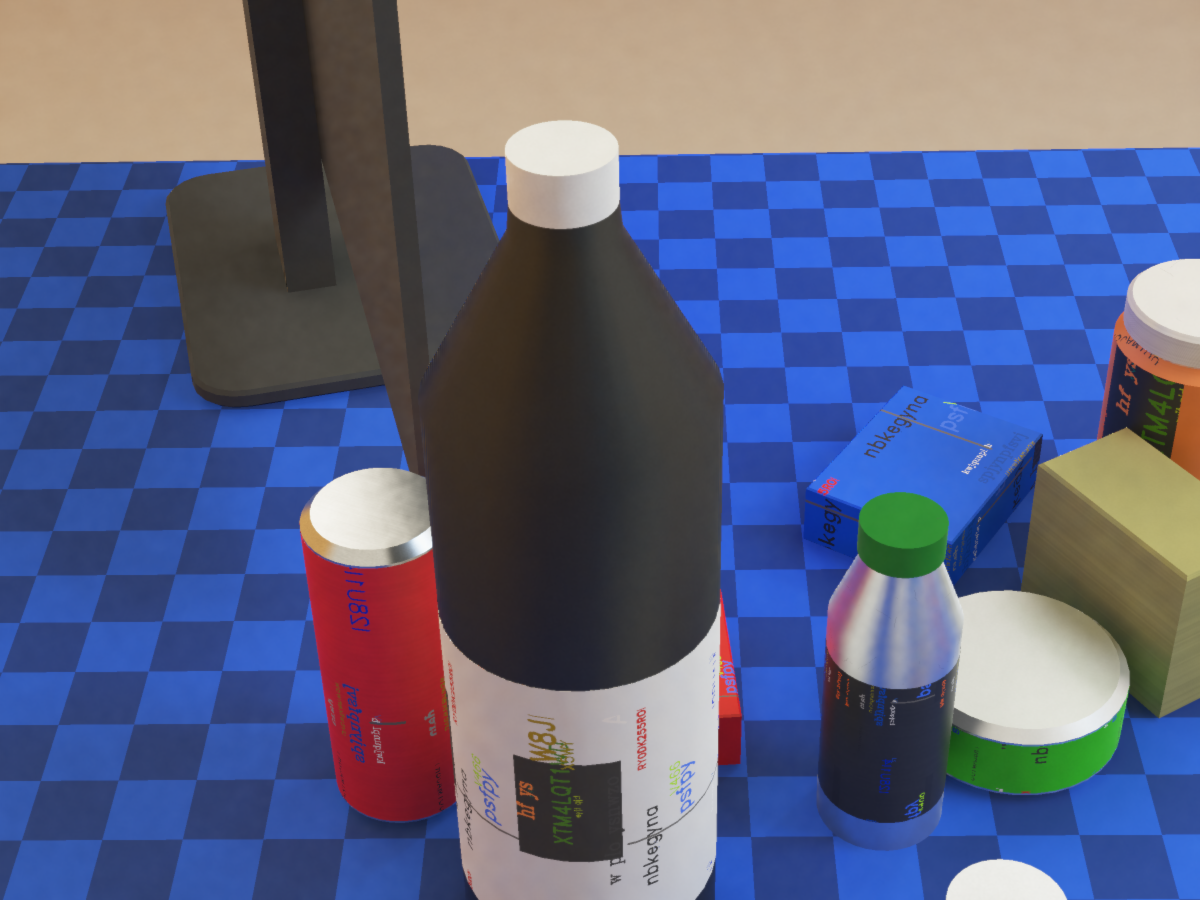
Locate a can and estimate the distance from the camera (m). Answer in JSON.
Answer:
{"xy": [1034, 695], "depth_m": 0.757}

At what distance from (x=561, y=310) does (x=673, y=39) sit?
266.8 centimetres

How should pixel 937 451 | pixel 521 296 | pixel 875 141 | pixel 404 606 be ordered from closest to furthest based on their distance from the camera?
1. pixel 521 296
2. pixel 404 606
3. pixel 937 451
4. pixel 875 141

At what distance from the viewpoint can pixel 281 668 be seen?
829 millimetres

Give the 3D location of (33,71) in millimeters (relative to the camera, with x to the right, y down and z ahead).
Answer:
(-869, -580, 3098)

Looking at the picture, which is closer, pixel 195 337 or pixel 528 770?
pixel 528 770

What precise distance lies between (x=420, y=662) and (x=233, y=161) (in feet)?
1.77

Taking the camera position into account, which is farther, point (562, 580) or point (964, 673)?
point (964, 673)

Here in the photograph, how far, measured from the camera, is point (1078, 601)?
81.4 centimetres

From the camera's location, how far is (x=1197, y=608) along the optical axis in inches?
30.06

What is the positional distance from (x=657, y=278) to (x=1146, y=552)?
0.956ft

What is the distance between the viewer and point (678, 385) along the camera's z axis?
1.824ft

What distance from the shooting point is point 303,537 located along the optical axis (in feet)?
2.27

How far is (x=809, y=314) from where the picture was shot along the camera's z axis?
1028mm

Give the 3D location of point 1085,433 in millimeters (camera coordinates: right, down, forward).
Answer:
(227, -8, 943)

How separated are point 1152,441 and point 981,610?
0.10 metres

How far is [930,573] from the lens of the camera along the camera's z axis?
68.0cm

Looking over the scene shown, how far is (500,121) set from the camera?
2.94 metres
